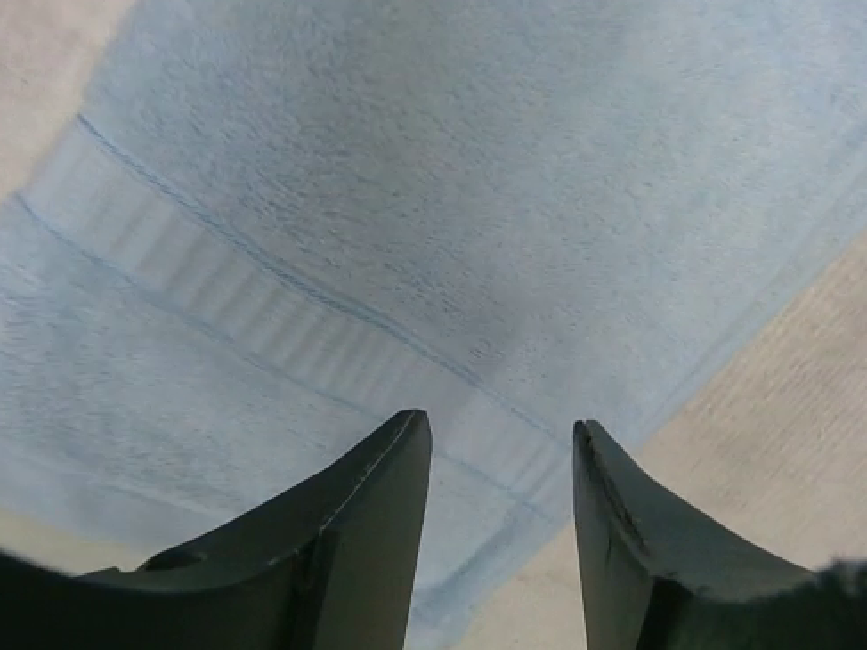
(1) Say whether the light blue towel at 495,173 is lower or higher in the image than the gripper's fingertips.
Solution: Higher
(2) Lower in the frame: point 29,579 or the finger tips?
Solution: Point 29,579
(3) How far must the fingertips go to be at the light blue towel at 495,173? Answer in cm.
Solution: Approximately 6.4 cm
